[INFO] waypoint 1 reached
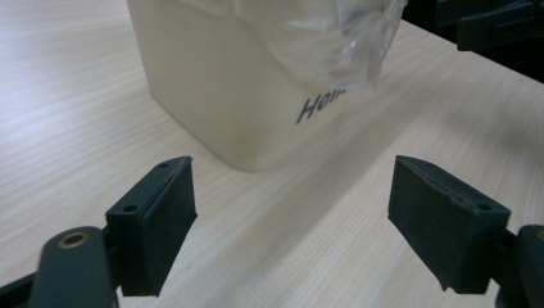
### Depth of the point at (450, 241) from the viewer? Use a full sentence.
The point at (450, 241) lies at roughly 6.9 cm from the camera.

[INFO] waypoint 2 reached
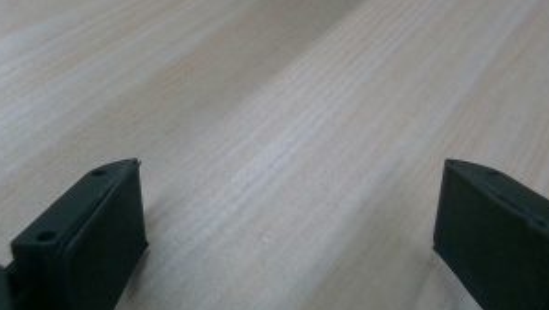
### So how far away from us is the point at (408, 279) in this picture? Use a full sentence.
Along the camera's viewing axis, the point at (408, 279) is 10.7 cm out.

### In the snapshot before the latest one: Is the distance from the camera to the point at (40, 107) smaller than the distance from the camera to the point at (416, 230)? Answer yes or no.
no

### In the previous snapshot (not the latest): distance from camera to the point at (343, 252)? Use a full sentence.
The point at (343, 252) appears at a camera distance of 17.7 cm.

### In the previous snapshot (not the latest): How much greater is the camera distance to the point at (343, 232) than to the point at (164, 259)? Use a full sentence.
The point at (343, 232) sits deeper in the scene than the point at (164, 259), by 11.1 cm.

